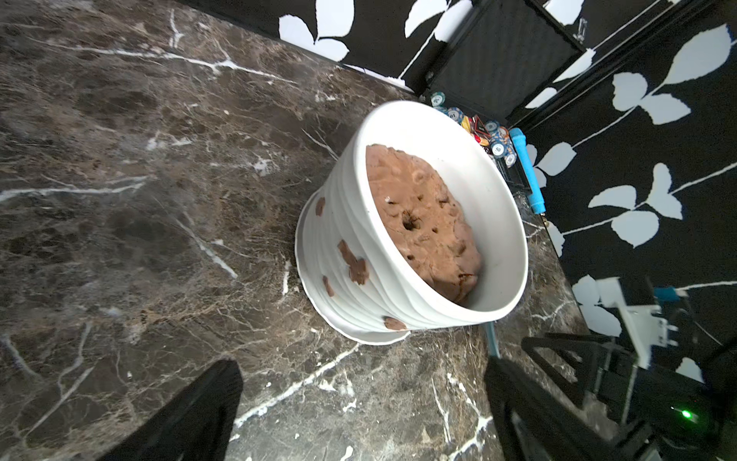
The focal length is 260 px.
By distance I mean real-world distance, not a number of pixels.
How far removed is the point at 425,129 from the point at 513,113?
582 millimetres

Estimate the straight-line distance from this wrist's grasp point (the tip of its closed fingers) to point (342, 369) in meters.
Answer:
0.233

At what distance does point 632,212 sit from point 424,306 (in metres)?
0.743

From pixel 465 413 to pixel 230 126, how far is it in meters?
0.485

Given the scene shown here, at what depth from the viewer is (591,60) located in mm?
649

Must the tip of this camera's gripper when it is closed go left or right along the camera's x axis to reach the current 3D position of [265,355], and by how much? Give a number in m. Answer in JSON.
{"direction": "left", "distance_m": 0.101}

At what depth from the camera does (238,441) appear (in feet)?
0.765

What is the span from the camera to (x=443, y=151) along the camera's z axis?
1.032 ft

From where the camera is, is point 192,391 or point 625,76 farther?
point 625,76

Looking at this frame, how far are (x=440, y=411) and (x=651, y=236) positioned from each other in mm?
642

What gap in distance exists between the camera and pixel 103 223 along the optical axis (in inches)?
9.57

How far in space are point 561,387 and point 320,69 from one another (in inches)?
22.21

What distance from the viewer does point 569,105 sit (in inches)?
28.94

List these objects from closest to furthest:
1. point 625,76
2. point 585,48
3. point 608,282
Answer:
point 608,282, point 585,48, point 625,76

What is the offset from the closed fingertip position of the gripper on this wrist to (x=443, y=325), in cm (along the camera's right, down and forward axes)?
(6.9, 3.1, 12.3)

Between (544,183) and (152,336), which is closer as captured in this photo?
(152,336)

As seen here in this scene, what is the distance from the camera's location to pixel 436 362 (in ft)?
1.199

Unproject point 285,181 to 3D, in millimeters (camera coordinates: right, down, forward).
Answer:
(-105, -54, 354)

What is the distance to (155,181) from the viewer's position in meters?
0.277

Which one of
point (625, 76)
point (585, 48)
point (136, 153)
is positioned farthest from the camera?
point (625, 76)

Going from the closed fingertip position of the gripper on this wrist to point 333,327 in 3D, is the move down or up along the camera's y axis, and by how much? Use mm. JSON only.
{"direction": "down", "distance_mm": 59}

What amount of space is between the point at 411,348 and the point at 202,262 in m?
0.277

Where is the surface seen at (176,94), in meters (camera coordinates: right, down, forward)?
(-0.233, -0.151, 0.325)

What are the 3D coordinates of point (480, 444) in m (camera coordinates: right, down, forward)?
(0.161, 0.281, 0.351)

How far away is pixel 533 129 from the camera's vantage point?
81.7cm

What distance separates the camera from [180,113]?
0.318m

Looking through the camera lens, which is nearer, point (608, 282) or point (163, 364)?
point (163, 364)
